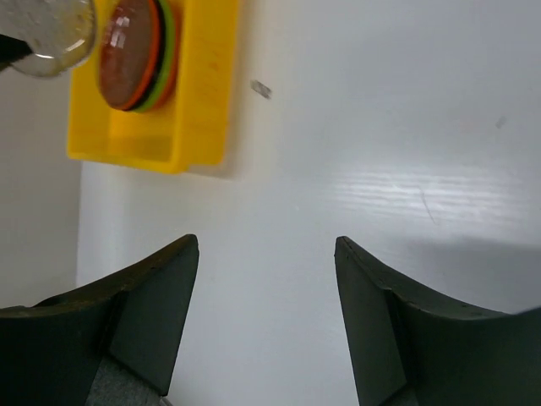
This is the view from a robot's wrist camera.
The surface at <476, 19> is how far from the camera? 19.4 cm.
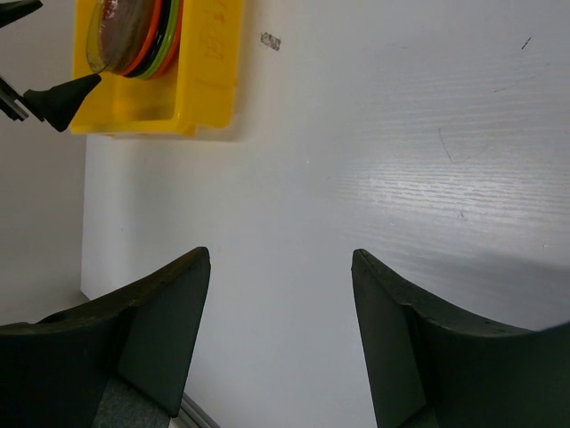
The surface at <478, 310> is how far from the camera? 18.9 cm.
